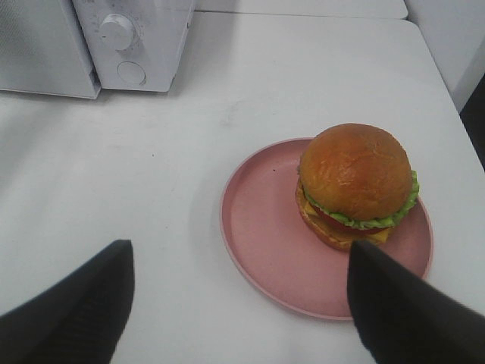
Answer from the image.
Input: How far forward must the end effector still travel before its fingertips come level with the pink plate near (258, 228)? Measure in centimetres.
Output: ~24.4 centimetres
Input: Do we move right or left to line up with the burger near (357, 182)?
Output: right
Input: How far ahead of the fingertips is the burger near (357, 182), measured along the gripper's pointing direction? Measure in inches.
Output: ~7.3 inches
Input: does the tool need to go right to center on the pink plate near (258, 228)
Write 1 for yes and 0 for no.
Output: 1
